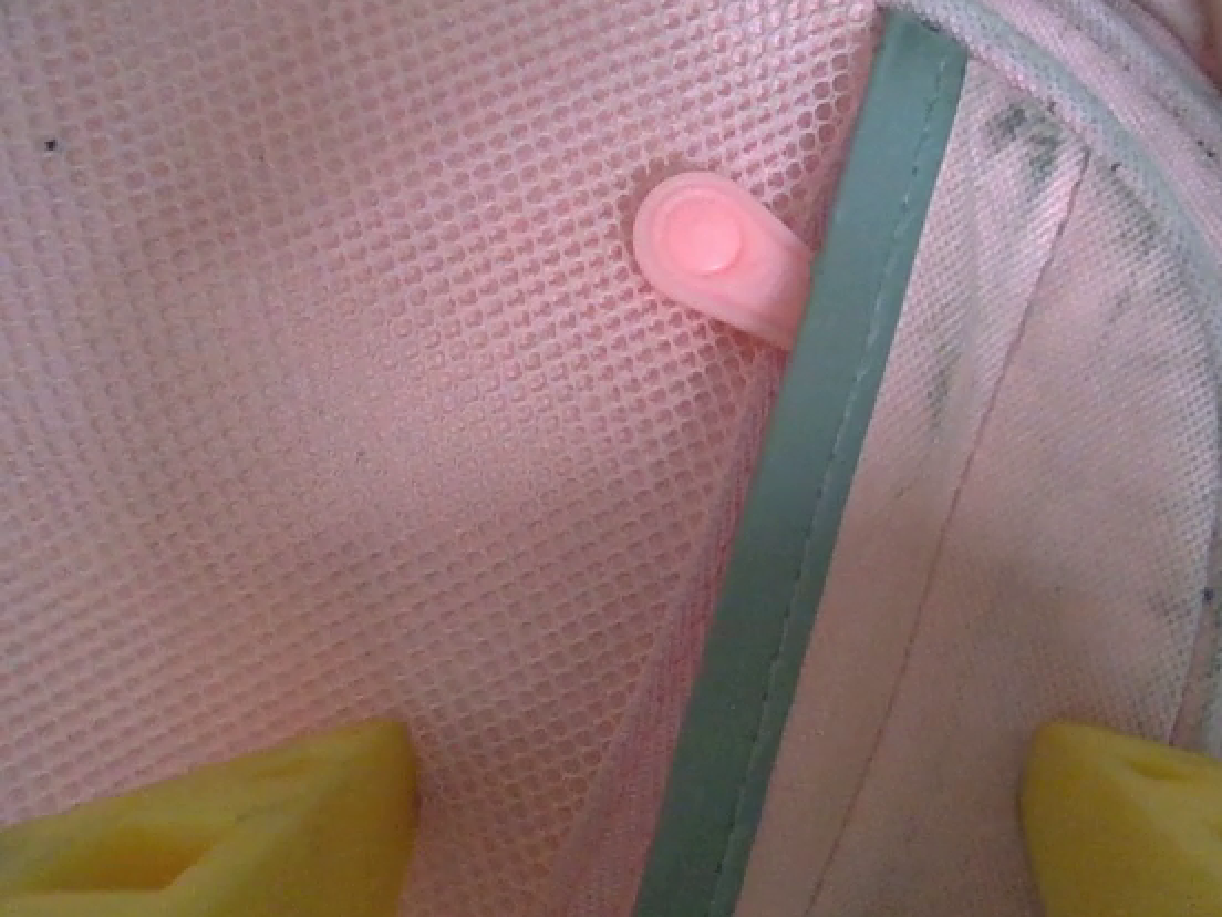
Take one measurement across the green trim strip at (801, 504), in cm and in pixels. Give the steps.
Physical span: about 1.0 cm
Edge pixels: (748, 490), (842, 516)
Apparent span = sqrt((842 - 748)^2 + (516 - 490)^2) = 98 px
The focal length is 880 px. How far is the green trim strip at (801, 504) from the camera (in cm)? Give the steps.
Depth = focal length * physical span / apparent span = 880 * 1.0 / 98 = 9.0 cm
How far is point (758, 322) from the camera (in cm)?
8.9
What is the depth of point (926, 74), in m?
0.09
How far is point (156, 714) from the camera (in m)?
0.09
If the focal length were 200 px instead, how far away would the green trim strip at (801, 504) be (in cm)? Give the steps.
Depth = focal length * physical span / apparent span = 200 * 1.0 / 98 = 2.0 cm
